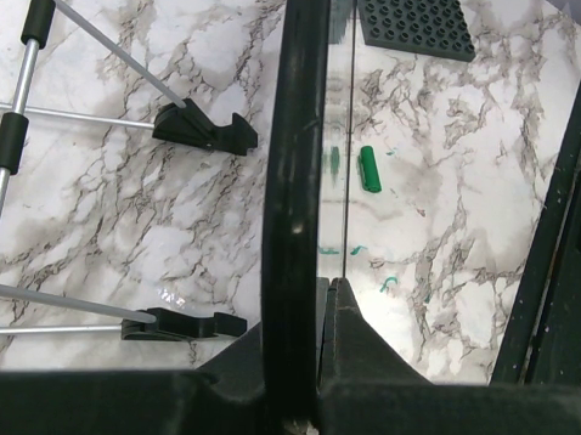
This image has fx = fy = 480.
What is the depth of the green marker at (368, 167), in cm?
42.9
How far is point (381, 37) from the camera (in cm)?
47.2
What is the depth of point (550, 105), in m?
0.54
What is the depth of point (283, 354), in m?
0.07
